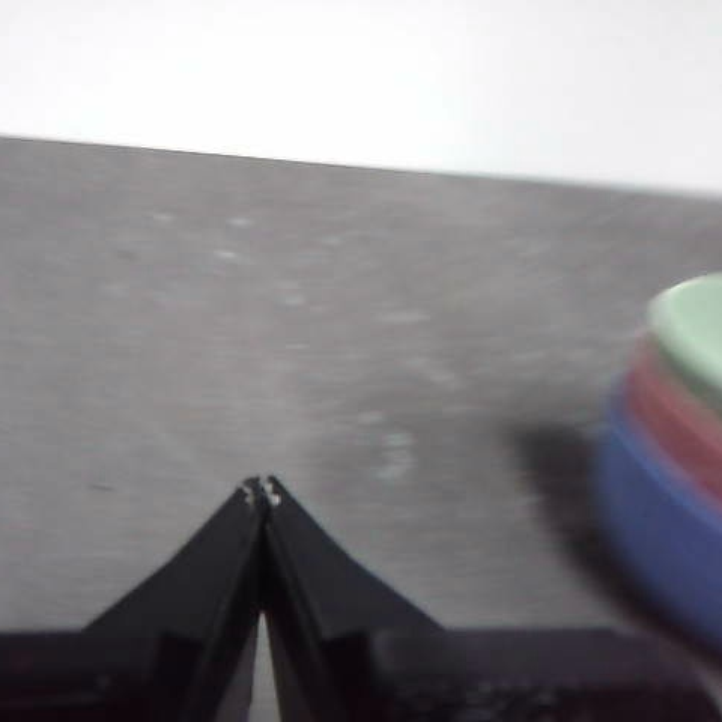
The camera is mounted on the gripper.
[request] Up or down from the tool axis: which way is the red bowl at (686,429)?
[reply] Down.
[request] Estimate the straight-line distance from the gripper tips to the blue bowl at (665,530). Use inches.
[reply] Approximately 7.7 inches.
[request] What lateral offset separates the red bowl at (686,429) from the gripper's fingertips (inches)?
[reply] 5.8 inches right.
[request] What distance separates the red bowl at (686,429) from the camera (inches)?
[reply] Approximately 9.3 inches.
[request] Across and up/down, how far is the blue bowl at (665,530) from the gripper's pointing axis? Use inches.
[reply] 5.9 inches right, 3.0 inches down.
